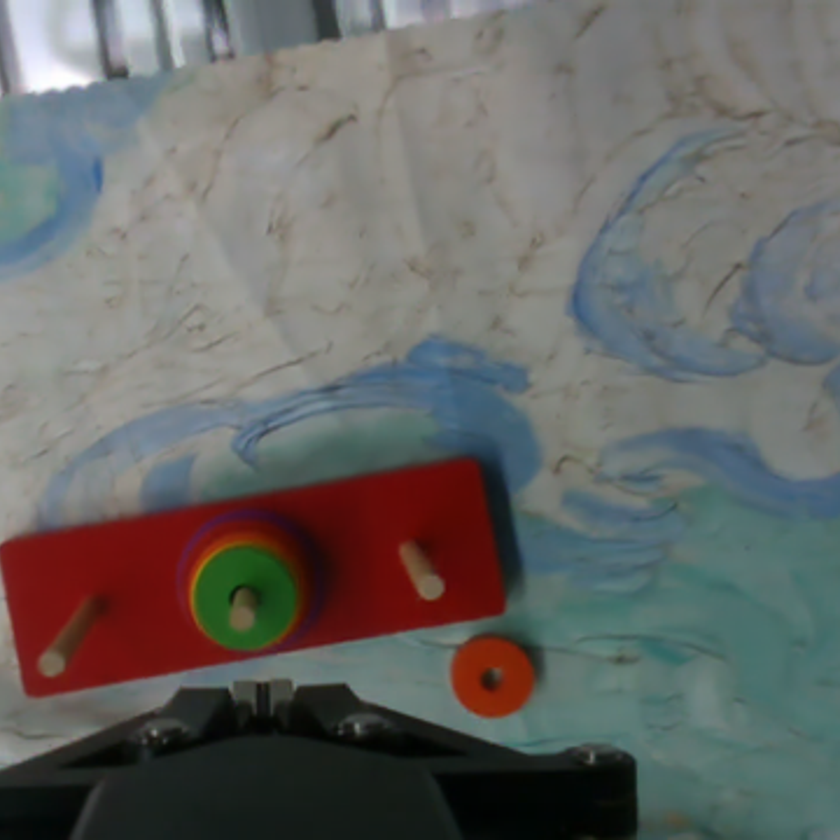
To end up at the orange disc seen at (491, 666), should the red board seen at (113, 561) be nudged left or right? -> right
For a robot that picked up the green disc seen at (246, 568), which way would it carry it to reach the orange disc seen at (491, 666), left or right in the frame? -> right
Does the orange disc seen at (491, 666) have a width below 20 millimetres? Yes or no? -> no
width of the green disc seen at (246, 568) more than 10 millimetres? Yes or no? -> yes
